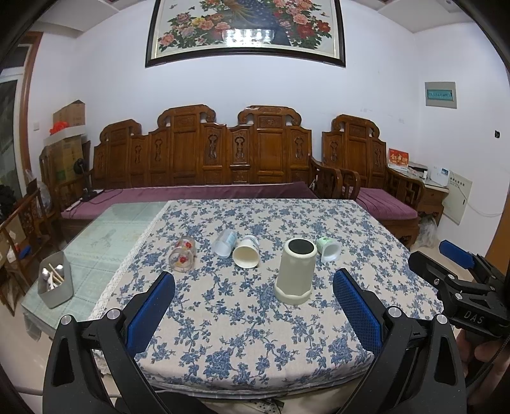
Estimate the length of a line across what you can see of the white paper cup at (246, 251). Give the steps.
Real span ≈ 6.7 cm
Edge pixels: (233, 251), (259, 251)
Span in the image = 259 − 233 = 26 px
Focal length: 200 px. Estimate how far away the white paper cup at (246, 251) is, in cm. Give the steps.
Distance from the camera = focal length × real span / span in the image = 200 × 6.7 / 26 = 51.5 cm
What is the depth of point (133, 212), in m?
0.82
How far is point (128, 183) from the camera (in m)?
1.55
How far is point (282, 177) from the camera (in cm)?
158.5
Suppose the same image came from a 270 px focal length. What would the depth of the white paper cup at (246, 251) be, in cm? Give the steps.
Distance from the camera = focal length × real span / span in the image = 270 × 6.7 / 26 = 69.6 cm
